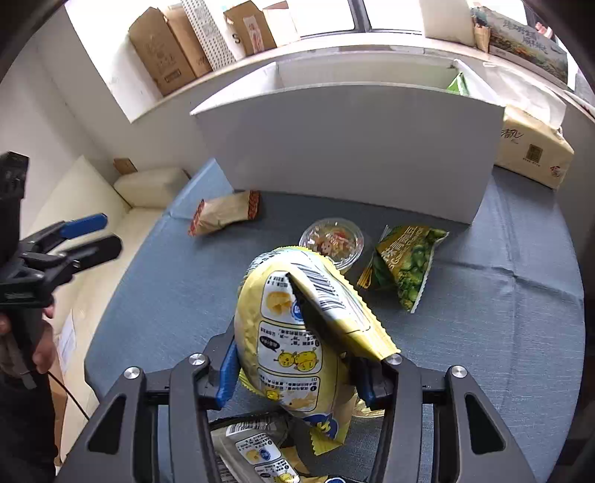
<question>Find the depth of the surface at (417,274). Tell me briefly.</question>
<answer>134mm.</answer>
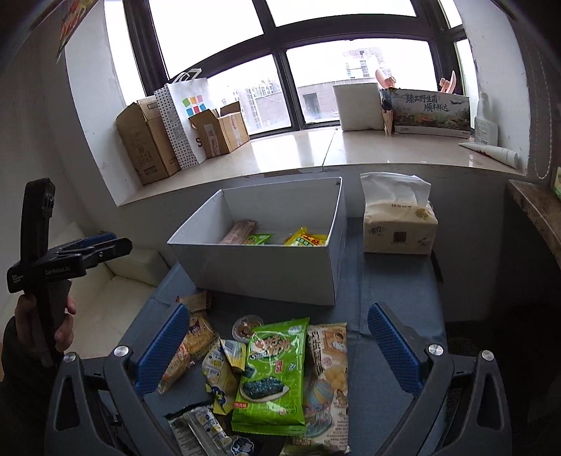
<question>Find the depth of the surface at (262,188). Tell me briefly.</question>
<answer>460mm.</answer>
